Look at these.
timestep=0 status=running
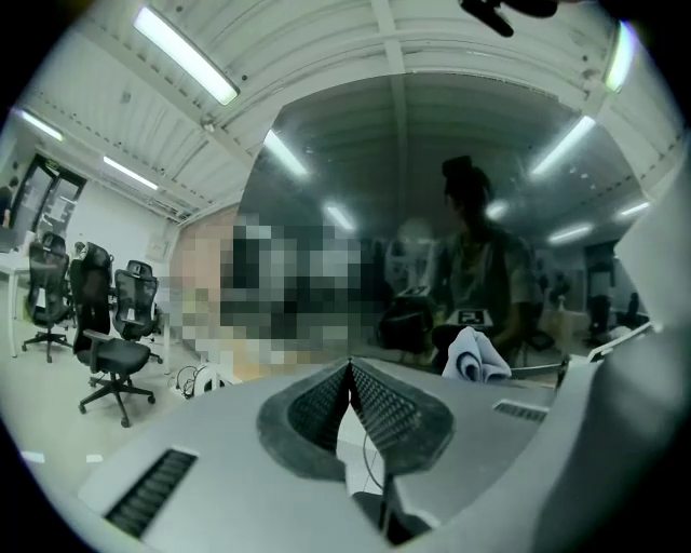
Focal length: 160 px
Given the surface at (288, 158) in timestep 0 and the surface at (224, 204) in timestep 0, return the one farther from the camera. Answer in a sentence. The surface at (224, 204) in timestep 0 is further.
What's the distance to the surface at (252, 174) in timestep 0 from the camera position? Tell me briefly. About 0.336 m.
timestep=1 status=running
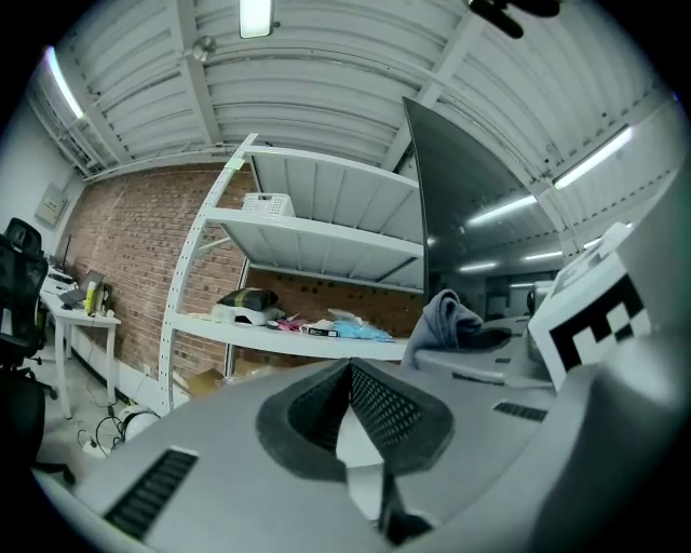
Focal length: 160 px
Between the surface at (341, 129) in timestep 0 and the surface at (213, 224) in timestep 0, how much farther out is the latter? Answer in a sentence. I'd say 2.179 m.
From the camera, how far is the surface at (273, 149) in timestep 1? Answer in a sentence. The depth is 0.649 m.
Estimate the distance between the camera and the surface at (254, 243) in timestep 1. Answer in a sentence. I'd say 0.776 m.
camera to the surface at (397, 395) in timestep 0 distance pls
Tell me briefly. Estimated at 0.066 m.
